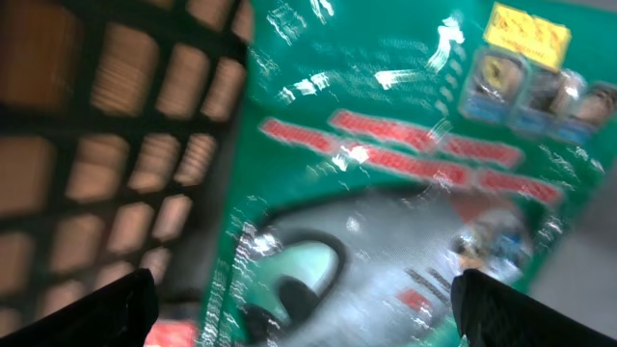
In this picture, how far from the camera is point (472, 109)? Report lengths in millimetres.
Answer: 98 millimetres
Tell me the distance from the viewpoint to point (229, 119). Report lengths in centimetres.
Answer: 15 centimetres
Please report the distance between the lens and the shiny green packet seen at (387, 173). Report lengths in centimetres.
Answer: 11 centimetres
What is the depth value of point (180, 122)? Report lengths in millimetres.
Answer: 129 millimetres
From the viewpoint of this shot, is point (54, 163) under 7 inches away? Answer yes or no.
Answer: yes
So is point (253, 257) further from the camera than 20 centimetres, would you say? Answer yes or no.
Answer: no
